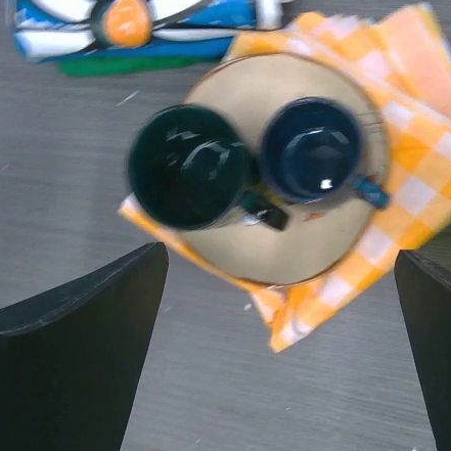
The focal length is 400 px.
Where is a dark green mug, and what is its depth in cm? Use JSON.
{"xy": [192, 170], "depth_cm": 32.9}
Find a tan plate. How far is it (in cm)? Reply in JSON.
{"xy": [249, 88], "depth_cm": 35.0}
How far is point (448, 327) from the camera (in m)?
0.101
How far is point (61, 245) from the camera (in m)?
0.409
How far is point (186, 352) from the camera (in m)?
0.377
